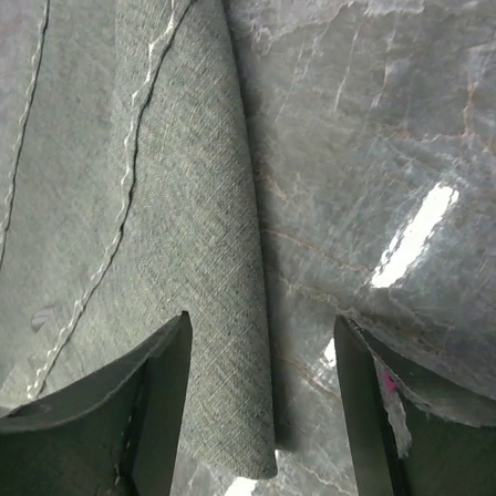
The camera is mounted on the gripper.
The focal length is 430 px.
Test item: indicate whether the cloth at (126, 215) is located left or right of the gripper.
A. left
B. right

A. left

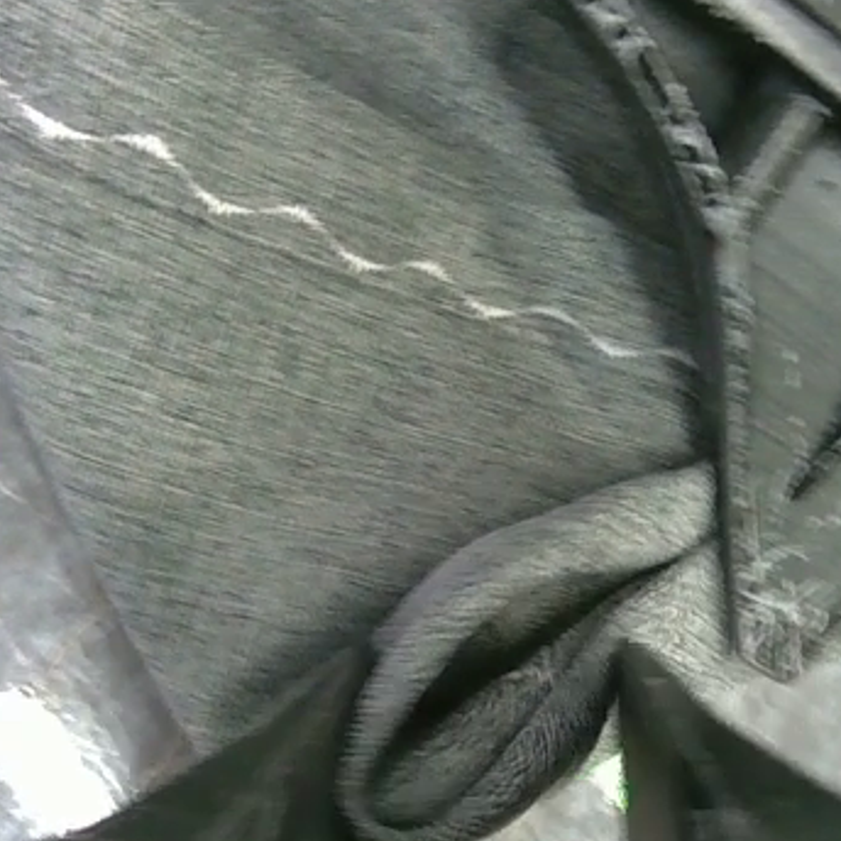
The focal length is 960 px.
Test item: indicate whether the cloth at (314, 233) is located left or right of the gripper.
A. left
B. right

A. left

